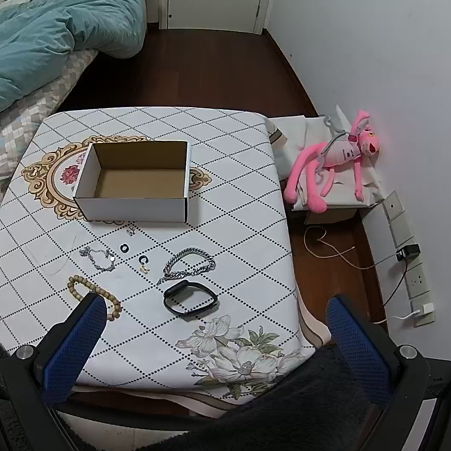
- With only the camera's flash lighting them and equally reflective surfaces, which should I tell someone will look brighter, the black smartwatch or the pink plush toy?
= the black smartwatch
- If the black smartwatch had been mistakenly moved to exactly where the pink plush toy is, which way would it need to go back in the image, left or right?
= left
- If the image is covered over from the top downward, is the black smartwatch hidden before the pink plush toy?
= no
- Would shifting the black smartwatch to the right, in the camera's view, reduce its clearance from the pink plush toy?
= yes
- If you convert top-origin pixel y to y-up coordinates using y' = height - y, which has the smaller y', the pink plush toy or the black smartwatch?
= the black smartwatch
